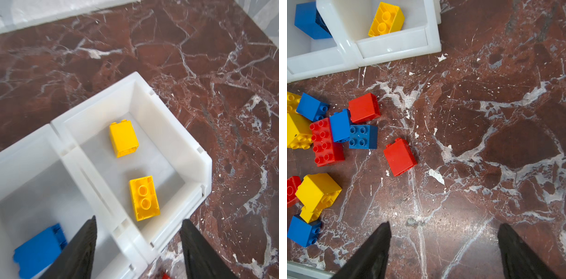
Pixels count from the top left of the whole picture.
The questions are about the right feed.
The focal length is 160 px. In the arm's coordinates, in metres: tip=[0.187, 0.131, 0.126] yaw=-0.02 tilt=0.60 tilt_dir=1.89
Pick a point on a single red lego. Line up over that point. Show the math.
Single red lego: at (400, 157)
Going straight down, the gripper lands at: (461, 189)
Gap right in the image ≈ -0.080 m
Gap up in the image ≈ 0.040 m
Image right, in the arm's axes = (cos(yaw), sin(yaw)) = (cos(-0.02), sin(-0.02)) = (1.000, -0.020)
Image up, in the arm's axes = (-sin(yaw), cos(yaw)) = (0.020, 1.000)
Move = gap right × image right + gap up × image up = -0.080 × (1.000, -0.020) + 0.040 × (0.020, 1.000) = (-0.079, 0.042) m
Target = tip + move = (0.187, 0.131) + (-0.079, 0.042) = (0.108, 0.173) m
Length of the move = √((-0.079)² + 0.042²) = 0.089 m
Lined up to begin with (within 0.02 m)? 0.089 ≥ 0.02, so no
